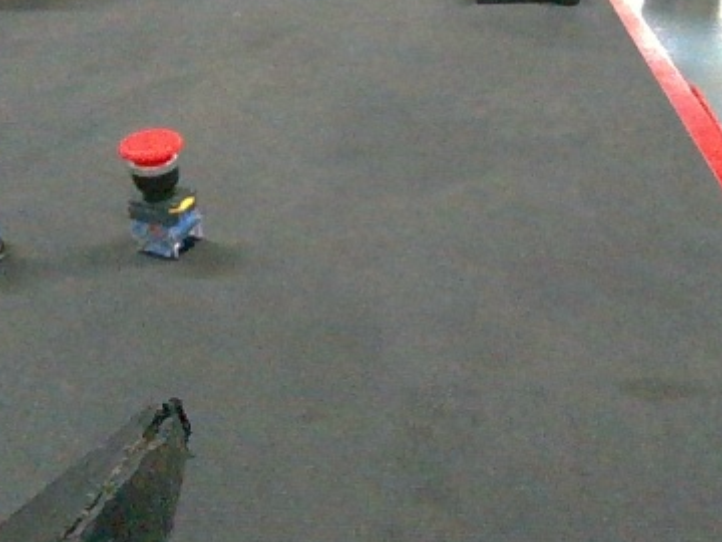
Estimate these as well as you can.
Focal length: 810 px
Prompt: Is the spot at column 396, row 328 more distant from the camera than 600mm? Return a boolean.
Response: False

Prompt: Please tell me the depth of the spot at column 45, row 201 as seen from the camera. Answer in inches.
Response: I'd estimate 24.3in.

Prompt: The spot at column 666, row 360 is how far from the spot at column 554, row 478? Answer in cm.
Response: I'd say 11.5cm.

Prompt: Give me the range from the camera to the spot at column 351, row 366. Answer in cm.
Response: It's about 44.5cm away.

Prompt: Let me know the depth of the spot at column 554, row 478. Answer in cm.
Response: About 37.0cm.

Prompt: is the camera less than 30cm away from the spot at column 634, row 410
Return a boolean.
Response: False

